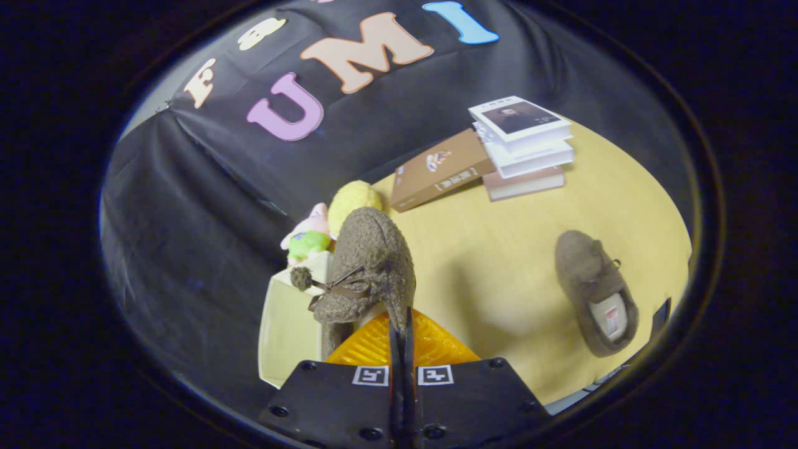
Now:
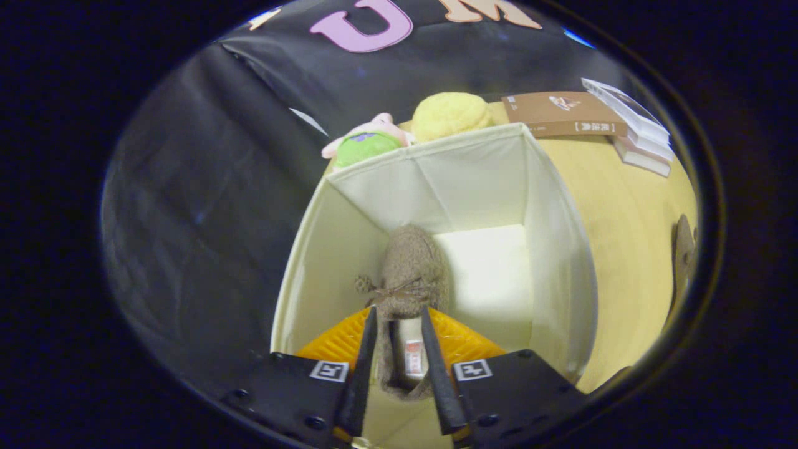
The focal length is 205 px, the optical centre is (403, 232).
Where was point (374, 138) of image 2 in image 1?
[307, 236]
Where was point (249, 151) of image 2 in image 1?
[234, 242]
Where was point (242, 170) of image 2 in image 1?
[232, 257]
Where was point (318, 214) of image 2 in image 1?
[272, 296]
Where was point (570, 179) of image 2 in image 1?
[429, 241]
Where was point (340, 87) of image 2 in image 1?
[288, 180]
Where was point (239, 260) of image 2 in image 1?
[244, 321]
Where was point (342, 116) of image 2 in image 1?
[297, 202]
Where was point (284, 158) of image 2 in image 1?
[261, 243]
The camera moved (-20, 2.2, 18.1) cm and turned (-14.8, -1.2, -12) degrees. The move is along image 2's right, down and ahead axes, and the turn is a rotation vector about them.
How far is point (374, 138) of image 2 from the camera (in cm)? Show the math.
In image 1: (307, 236)
Lens distortion: too large to triangulate
Estimated depth ≈ 36.1 cm
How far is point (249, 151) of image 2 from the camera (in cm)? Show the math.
In image 1: (234, 242)
Lens distortion: too large to triangulate
Estimated depth ≈ 46.3 cm
